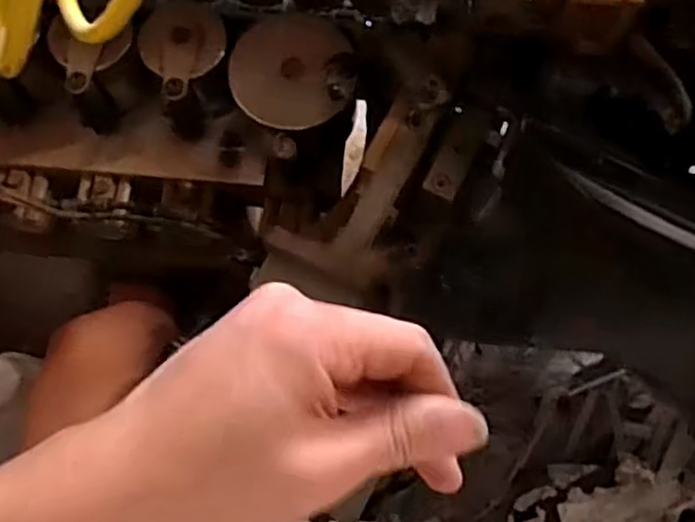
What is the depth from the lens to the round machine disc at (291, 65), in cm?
56.1
